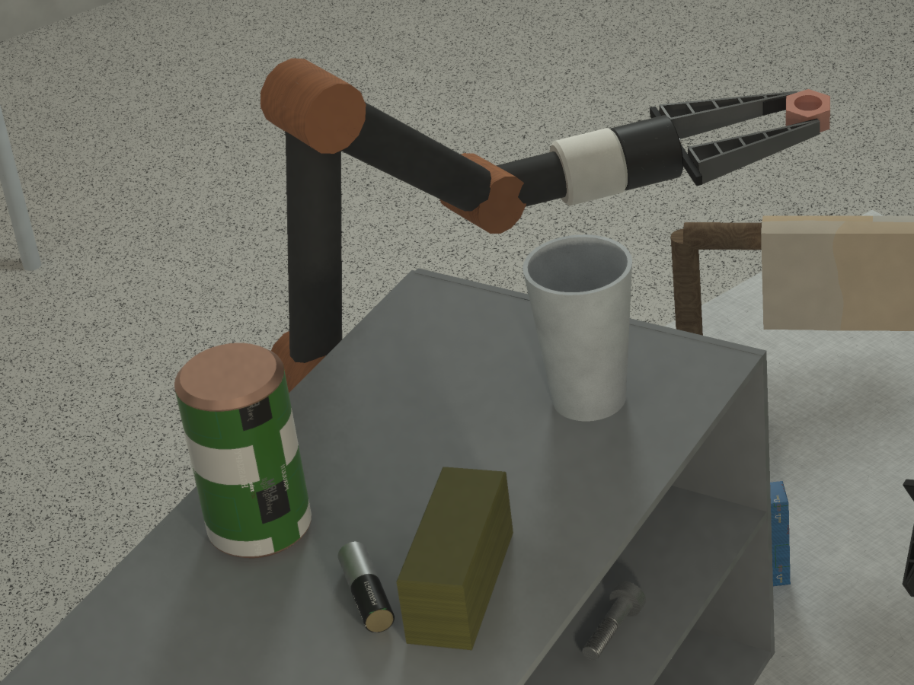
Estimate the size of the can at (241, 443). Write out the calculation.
Real span ≈ 13.3 cm
Edges: (223, 345), (262, 556)
Span in the image = √((262 − 223)² + (556 − 345)²) = 215 px
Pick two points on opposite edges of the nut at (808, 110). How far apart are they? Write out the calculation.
Real span ≈ 3.8 cm
Edges: (786, 110), (829, 110)
Span in the image = 829 − 786 = 43 px
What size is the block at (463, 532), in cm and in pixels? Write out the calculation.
Real span ≈ 11.4 cm
Edges: (424, 644), (485, 470)
Span in the image = √((485 − 424)² + (644 − 470)²) = 184 px
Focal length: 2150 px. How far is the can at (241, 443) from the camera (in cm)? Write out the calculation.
Depth = focal length × real span / span in the image = 2150 × 13.3 / 215 = 133.0 cm
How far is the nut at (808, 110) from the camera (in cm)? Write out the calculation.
Depth = focal length × real span / span in the image = 2150 × 3.8 / 43 = 190.0 cm
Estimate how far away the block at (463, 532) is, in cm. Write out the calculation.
Depth = focal length × real span / span in the image = 2150 × 11.4 / 184 = 133.2 cm
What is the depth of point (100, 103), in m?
3.740
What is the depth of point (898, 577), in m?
1.658
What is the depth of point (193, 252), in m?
3.309
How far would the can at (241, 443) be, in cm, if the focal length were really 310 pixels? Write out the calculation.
Depth = focal length × real span / span in the image = 310 × 13.3 / 215 = 19.2 cm
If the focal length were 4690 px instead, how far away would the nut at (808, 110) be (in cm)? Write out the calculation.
Depth = focal length × real span / span in the image = 4690 × 3.8 / 43 = 414.5 cm
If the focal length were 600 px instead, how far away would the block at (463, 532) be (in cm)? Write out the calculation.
Depth = focal length × real span / span in the image = 600 × 11.4 / 184 = 37.2 cm
